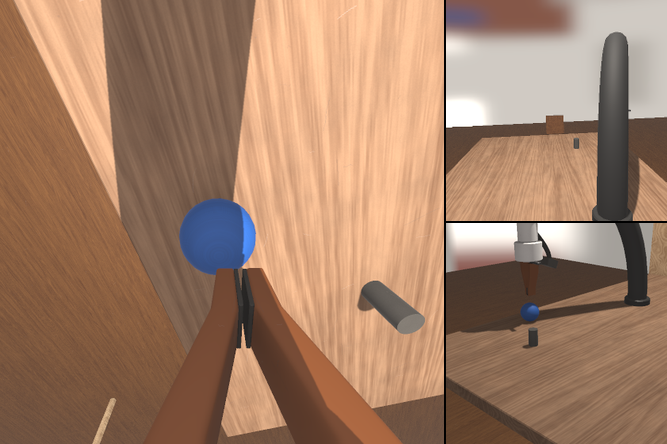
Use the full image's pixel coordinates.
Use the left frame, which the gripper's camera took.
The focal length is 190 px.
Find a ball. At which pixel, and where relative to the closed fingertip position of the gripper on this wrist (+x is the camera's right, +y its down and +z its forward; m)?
(217, 235), offset (-0.011, -0.024, 0.023)

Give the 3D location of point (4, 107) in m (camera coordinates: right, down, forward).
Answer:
(-0.962, -0.506, 0.839)

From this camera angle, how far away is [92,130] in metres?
0.14

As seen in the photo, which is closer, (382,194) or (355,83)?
(355,83)

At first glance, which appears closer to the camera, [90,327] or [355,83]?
[355,83]

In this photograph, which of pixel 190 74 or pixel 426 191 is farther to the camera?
pixel 426 191

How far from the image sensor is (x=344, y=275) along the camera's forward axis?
0.651 feet

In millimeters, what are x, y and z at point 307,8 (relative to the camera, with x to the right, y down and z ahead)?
(54, -134, 119)

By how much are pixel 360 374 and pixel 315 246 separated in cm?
22.9

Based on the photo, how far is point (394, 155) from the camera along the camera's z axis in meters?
0.15

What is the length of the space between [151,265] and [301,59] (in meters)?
0.20

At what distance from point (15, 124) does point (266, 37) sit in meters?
1.26

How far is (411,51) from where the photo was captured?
130 mm

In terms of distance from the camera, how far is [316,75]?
0.435ft

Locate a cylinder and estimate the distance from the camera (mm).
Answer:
[392,307], 173 mm

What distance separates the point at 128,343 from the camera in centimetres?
140.7

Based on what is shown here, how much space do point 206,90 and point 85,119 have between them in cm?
8.9

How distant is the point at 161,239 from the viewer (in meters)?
0.17

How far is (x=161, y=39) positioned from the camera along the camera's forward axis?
12.2 centimetres
